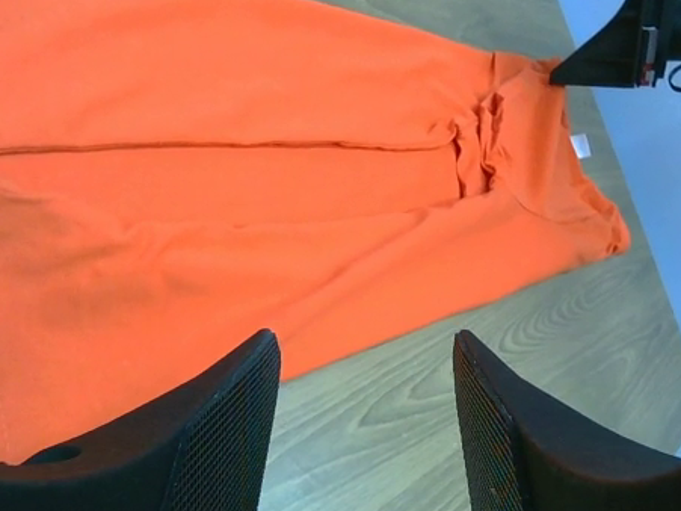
Prompt: camera to the point at (357, 446) distance pls
(in m)
Response: That's 0.311 m.

Prompt: camera to the point at (486, 392) distance pls
(in m)
Response: That's 0.098 m.

Prompt: camera to the point at (290, 53) distance pls
(in m)
Response: That's 0.364 m.

